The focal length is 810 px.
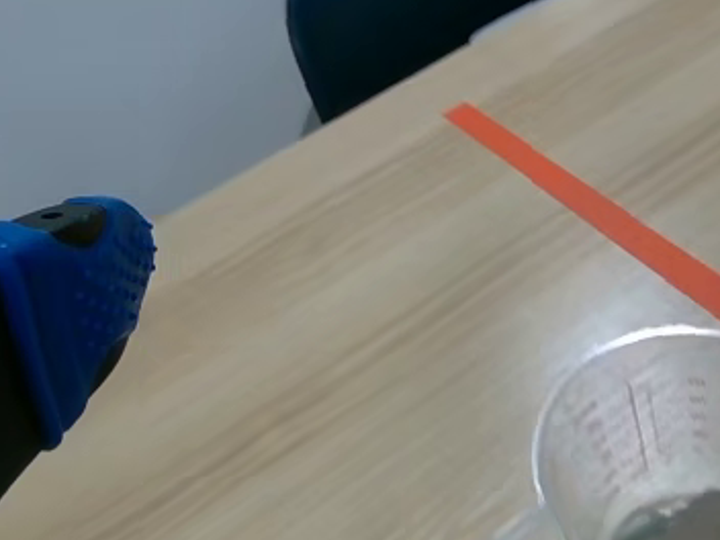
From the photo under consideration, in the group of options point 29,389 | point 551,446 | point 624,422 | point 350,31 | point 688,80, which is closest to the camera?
point 29,389

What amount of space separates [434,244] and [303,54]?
0.819 feet

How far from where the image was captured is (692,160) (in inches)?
17.83

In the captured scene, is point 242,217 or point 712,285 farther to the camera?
point 242,217

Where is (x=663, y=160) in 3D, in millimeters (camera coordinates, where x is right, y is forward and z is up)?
(179, 460, 64)

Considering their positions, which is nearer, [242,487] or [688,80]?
[242,487]

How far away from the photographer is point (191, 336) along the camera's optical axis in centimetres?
49.0

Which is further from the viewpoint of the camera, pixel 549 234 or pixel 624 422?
pixel 549 234

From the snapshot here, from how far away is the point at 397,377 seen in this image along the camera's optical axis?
41.6 cm

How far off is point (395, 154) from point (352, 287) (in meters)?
0.122

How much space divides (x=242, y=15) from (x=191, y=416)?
118.3cm

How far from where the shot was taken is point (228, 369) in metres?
0.460

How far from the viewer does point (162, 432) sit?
1.456ft

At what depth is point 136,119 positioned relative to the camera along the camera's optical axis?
3.811 ft

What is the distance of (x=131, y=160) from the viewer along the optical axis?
114.7 centimetres

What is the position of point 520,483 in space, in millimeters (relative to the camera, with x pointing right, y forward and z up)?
(70, 353, -92)

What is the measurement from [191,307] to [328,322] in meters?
0.099

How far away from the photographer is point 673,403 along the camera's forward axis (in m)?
0.293

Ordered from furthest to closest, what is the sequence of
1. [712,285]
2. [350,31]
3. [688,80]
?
[350,31] → [688,80] → [712,285]

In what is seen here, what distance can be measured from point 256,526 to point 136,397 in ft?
0.406

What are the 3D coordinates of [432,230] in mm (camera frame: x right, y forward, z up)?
(44, 485, 24)

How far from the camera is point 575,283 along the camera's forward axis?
0.420 m

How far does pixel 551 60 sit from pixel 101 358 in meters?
0.524
